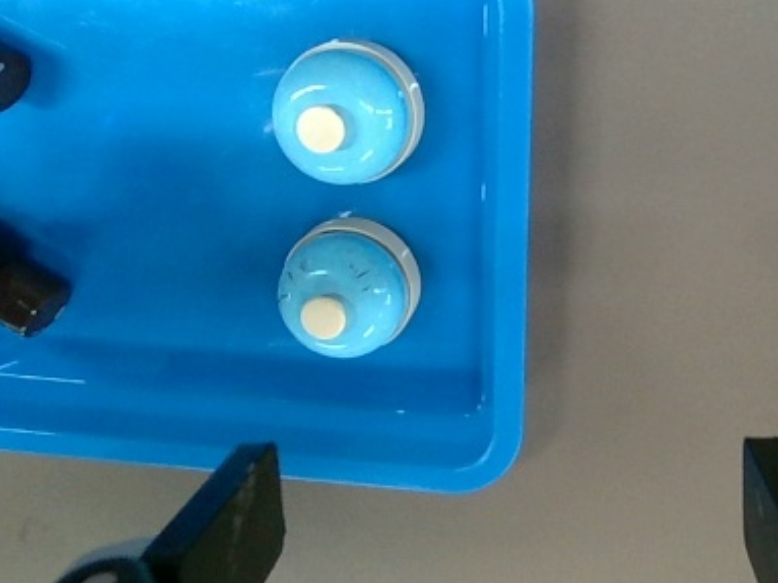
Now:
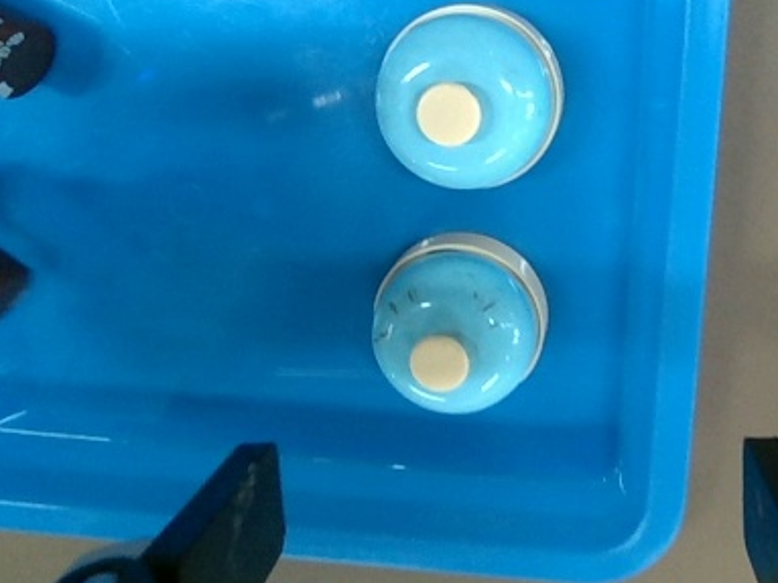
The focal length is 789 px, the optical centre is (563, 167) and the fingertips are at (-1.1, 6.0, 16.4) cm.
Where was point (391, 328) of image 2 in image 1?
[289, 291]
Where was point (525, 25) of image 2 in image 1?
[387, 55]
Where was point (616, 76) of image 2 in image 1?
[461, 94]
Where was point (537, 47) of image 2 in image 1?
[395, 74]
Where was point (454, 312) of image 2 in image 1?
[335, 279]
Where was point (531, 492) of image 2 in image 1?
[409, 422]
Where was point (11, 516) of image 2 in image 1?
[7, 440]
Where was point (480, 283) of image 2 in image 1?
[355, 257]
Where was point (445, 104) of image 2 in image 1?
[317, 122]
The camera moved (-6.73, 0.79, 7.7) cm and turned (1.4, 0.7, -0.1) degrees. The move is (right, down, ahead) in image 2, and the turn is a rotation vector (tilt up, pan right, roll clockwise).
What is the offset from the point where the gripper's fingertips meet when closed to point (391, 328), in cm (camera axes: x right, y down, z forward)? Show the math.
Match in image 1: (289, 291)
Lens distortion: small
With the camera's turn undone = (289, 291) rotated by (-1.4, -0.7, 0.1) degrees = (277, 311)
Shift in x = 277 - 391 = -114 px
Pixels from centre = 277 - 563 = -286 px
Depth = (focal length · move right - pixels from centre · move ahead) / shift = (789 · (-6.73) - (-286) · 7.7) / (-114) = (-5309.97 - (-2202.2)) / (-114) = -3107.77 / (-114) = 27.3 cm
Right of the camera = (x - centre x) · depth / focal length = (391 - 563) · 27.3 / 789 = -6.0 cm
Down from the camera = (y - centre y) · depth / focal length = (328 - 167) · 27.3 / 789 = 5.6 cm
From the fingertips = (right, down, depth) - fingertips = (-6.0, 5.6, 27.3) - (-1.1, 6.0, 16.4) = (-4.9, -0.4, 10.9) cm
Would closing now pinch that exact spot? no
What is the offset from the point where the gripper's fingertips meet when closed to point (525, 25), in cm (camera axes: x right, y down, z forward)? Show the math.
Match in image 1: (387, 55)
Lens distortion: small
With the camera's turn undone = (387, 55) rotated by (-1.4, -0.7, 0.1) degrees = (378, 74)
Shift in x = 378 - 525 = -147 px
Pixels from centre = 378 - 563 = -185 px
Depth = (focal length · move right - pixels from centre · move ahead) / shift = (789 · (-6.73) - (-185) · 7.7) / (-147) = (-5309.97 - (-1424.5)) / (-147) = -3885.47 / (-147) = 26.4 cm
Right of the camera = (x - centre x) · depth / focal length = (525 - 563) · 26.4 / 789 = -1.3 cm
Down from the camera = (y - centre y) · depth / focal length = (25 - 167) · 26.4 / 789 = -4.8 cm
From the fingertips = (right, down, depth) - fingertips = (-1.3, -4.8, 26.4) - (-1.1, 6.0, 16.4) = (-0.2, -10.8, 10.0) cm
Would closing now pinch that exact spot? no
